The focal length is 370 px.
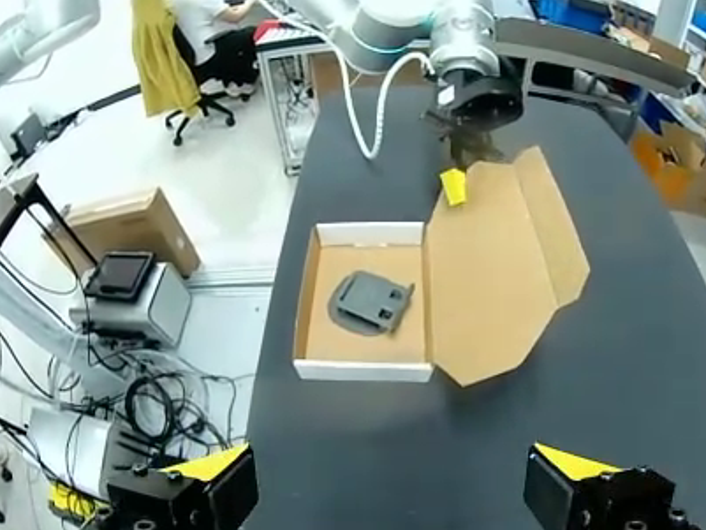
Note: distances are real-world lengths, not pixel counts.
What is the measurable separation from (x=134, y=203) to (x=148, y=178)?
1.080m

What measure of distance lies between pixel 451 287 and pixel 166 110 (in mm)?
2429

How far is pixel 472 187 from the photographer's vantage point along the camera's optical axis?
415mm

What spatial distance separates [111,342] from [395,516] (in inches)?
48.94

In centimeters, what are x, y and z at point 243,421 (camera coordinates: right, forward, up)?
(-34.1, 101.6, -45.8)

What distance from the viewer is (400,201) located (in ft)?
1.833

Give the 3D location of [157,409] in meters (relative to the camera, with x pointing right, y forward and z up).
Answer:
(-0.655, 1.029, -0.439)

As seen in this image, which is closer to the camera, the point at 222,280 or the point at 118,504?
the point at 118,504

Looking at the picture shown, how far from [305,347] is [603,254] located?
451 mm

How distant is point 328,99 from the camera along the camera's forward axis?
804 mm

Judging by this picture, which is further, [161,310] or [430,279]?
[161,310]

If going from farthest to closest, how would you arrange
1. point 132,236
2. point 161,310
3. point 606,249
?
point 132,236 → point 161,310 → point 606,249

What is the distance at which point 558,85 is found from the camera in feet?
7.041

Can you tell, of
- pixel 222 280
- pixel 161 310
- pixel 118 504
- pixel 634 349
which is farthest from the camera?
pixel 222 280

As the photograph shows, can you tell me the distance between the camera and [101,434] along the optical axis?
0.780 meters

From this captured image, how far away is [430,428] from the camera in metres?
0.347

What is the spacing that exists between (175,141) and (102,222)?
50.80 inches

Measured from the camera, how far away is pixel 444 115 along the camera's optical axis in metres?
0.415

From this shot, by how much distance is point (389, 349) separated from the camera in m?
0.408

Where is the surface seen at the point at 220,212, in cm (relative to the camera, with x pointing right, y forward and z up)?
(-65.4, 175.5, 27.6)

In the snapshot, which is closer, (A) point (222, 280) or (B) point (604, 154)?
(B) point (604, 154)

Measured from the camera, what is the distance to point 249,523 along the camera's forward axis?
0.976 feet

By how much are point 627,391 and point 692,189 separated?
206.5cm
